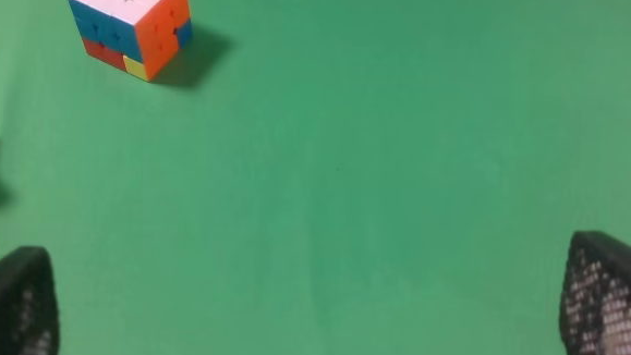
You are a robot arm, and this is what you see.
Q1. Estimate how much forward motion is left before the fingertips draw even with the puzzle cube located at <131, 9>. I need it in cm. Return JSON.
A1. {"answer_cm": 32}

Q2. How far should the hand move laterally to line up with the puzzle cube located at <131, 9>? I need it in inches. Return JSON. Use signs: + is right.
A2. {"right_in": -4}

